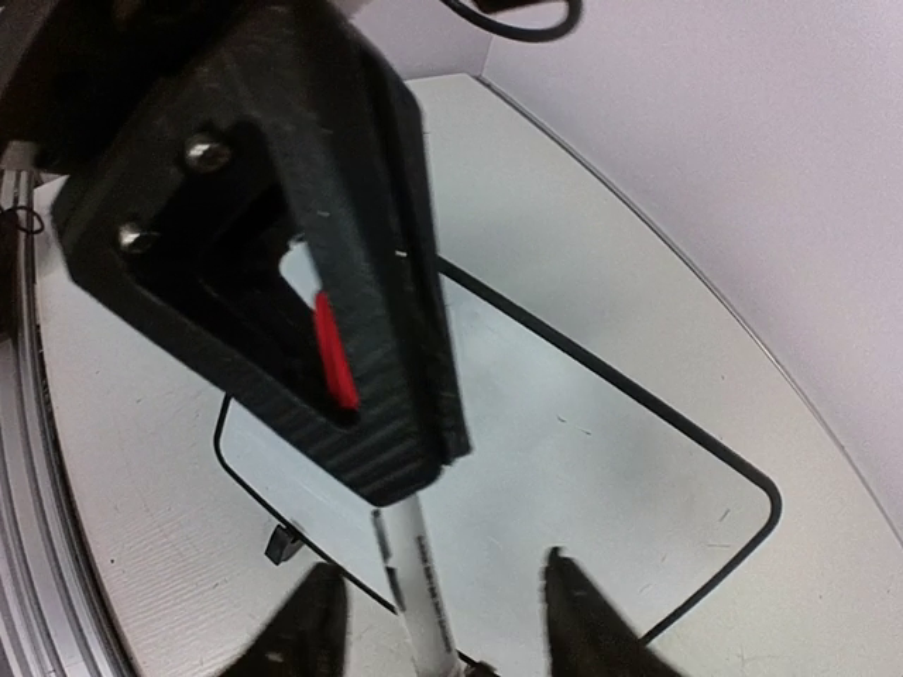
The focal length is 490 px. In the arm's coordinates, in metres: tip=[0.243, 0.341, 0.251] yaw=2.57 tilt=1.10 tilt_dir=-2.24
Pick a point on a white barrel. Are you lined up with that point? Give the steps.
White barrel: at (412, 571)
Where the gripper would land if lowered straight down: (451, 582)
Error right in the picture ≈ -0.009 m
Error up in the picture ≈ 0.001 m
Picture right, in the arm's axes = (cos(yaw), sin(yaw)) = (cos(2.57), sin(2.57)) = (-0.841, 0.541)
Picture up, in the arm's axes = (-sin(yaw), cos(yaw)) = (-0.541, -0.841)
Move = error right * picture right + error up * picture up = -0.009 * (-0.841, 0.541) + 0.001 * (-0.541, -0.841) = (0.007, -0.006) m
New position = tip + move = (0.243, 0.341) + (0.007, -0.006) = (0.250, 0.335) m
Length of the move = sqrt(0.007^2 + (-0.006)^2) = 0.009 m
Lined up (within 0.02 m)? 0.009 < 0.02, so yes
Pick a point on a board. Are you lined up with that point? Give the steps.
Board: at (593, 423)
Where the gripper would land if lowered straight down: (451, 582)
Error right in the picture ≈ 0.081 m
Error up in the picture ≈ 0.079 m
Picture right, in the arm's axes = (cos(yaw), sin(yaw)) = (cos(2.57), sin(2.57)) = (-0.841, 0.541)
Picture up, in the arm's axes = (-sin(yaw), cos(yaw)) = (-0.541, -0.841)
Move = error right * picture right + error up * picture up = 0.081 * (-0.841, 0.541) + 0.079 * (-0.541, -0.841) = (-0.111, -0.023) m
New position = tip + move = (0.243, 0.341) + (-0.111, -0.023) = (0.132, 0.318) m
Length of the move = sqrt((-0.111)^2 + (-0.023)^2) = 0.113 m
Lined up (within 0.02 m)? 0.113 >= 0.02, so no
